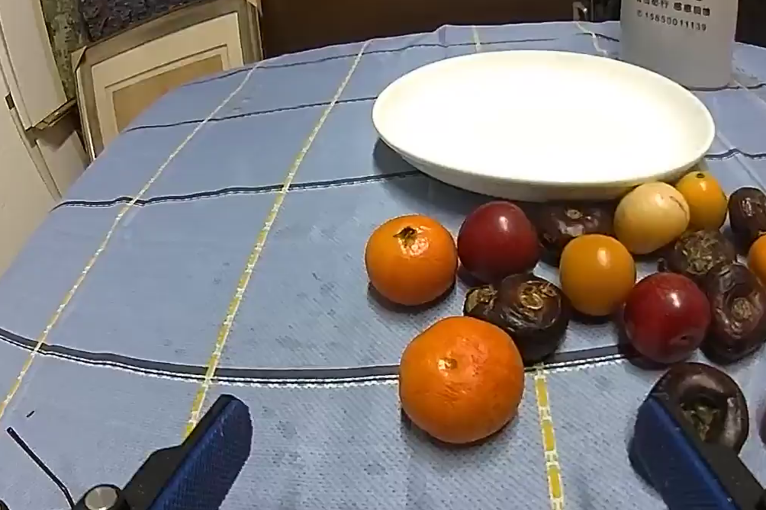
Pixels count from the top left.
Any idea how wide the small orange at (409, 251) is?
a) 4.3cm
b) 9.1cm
a
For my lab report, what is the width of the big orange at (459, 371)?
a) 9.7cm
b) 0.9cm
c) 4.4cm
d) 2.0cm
c
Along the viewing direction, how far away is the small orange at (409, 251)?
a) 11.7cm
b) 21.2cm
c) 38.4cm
b
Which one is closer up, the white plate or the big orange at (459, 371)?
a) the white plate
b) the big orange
b
